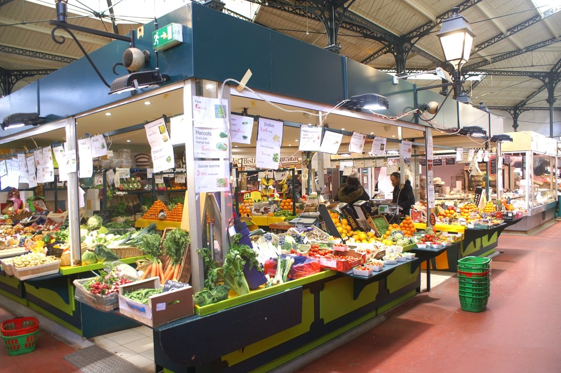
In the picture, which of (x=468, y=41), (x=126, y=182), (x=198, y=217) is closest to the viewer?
(x=198, y=217)

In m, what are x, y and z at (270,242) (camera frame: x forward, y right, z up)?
(4.16, -0.11, -0.60)

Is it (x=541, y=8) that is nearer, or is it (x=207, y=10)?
(x=207, y=10)

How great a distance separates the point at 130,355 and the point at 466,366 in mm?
3386

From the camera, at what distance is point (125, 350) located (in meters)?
4.26

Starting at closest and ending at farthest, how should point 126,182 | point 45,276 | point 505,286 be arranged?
point 45,276, point 505,286, point 126,182

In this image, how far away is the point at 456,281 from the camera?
7.01 m

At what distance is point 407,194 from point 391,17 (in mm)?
8118

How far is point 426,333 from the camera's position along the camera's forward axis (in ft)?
15.2

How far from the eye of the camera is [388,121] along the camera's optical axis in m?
5.83

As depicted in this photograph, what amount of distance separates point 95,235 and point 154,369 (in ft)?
7.68

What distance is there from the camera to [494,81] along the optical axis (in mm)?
22484

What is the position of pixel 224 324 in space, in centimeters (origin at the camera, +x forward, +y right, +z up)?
(292, -42, -103)

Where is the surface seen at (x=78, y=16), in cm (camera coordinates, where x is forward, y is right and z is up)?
(1005, -518, 438)

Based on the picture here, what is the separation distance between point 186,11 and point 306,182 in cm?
647

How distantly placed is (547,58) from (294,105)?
2165 cm

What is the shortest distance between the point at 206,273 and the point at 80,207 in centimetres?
252

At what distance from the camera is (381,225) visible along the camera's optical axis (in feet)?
20.4

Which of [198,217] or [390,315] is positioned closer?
[198,217]

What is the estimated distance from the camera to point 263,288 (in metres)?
3.38

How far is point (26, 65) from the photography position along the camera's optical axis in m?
14.8

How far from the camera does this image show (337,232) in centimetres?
517

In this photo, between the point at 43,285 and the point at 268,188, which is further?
the point at 268,188
